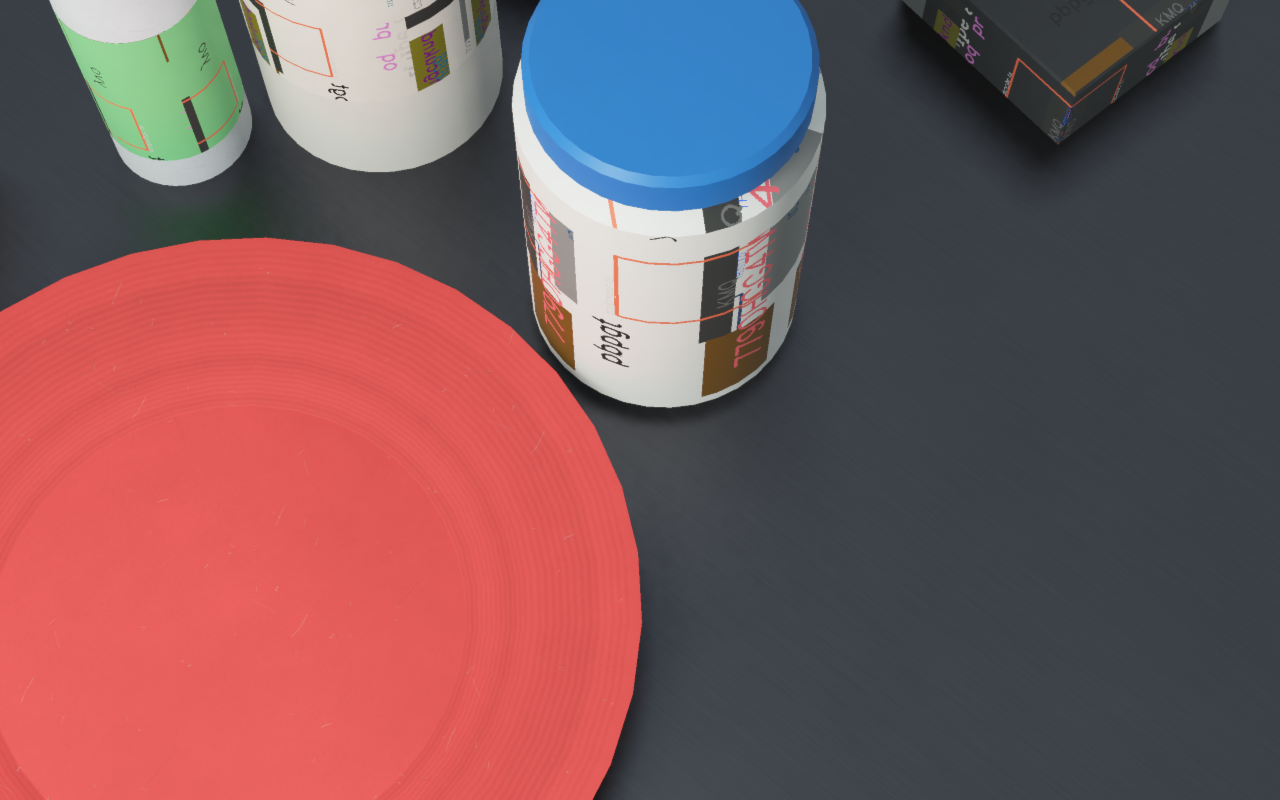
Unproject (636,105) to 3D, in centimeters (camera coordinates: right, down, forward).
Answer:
(-0.1, -7.1, 47.4)

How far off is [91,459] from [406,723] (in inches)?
4.88

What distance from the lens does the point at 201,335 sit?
0.578m

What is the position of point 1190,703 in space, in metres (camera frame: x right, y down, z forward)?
(0.153, 0.084, 0.543)

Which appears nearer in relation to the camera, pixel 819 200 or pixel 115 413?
pixel 115 413

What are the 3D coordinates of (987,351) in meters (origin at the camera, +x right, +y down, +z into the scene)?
(0.105, -0.015, 0.589)

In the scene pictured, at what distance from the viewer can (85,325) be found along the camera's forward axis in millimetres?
576

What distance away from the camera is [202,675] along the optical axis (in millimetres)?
542

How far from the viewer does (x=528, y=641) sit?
540 mm

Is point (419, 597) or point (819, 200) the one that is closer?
point (419, 597)

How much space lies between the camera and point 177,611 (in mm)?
550

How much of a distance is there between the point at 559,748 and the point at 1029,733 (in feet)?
0.428

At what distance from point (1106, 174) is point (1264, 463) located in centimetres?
10.5

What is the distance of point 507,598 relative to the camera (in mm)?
547

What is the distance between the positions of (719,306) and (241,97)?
0.181 metres

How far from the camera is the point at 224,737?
535 mm

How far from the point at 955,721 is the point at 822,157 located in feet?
0.606

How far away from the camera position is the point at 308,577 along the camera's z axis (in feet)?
1.817

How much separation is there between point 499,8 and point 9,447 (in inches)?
8.31

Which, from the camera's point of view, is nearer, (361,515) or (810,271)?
(361,515)

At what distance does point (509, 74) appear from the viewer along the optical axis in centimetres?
62.9
